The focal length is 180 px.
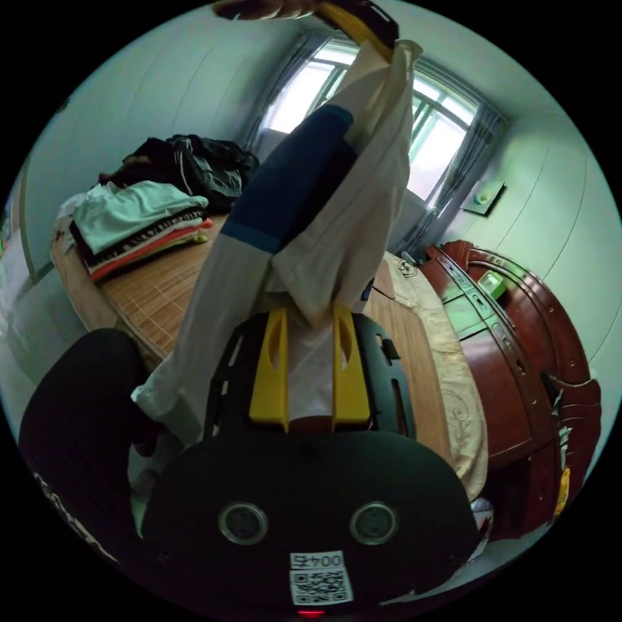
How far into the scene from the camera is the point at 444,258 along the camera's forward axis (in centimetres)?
132.2

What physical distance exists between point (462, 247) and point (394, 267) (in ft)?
2.58

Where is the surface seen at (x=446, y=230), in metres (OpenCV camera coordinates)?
(1.647, -1.040, 1.725)

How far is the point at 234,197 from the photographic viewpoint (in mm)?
755

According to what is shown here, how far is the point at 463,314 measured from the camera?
0.83 meters

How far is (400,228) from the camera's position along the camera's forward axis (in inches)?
78.07

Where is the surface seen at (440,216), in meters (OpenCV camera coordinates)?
(1.546, -1.201, 1.668)

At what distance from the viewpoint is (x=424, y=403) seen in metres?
0.47

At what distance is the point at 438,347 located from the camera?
72.0 cm

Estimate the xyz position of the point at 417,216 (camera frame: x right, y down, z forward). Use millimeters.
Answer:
(1291, -1220, 1808)

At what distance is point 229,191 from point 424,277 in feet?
5.02

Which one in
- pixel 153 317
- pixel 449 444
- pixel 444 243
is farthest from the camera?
pixel 444 243

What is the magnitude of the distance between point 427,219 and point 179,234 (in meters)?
2.41

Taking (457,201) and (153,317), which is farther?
(457,201)

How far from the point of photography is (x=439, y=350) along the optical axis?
70.8 centimetres

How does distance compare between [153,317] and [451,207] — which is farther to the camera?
[451,207]

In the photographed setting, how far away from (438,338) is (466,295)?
0.44 metres

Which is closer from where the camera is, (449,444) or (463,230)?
(449,444)

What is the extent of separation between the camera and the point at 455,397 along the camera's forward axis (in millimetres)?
515

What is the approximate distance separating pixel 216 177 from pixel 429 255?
6.178ft

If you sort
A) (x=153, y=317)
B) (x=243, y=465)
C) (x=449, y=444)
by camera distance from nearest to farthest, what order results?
(x=243, y=465) < (x=153, y=317) < (x=449, y=444)

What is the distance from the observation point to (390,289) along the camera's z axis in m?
0.97

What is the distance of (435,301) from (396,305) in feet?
1.35
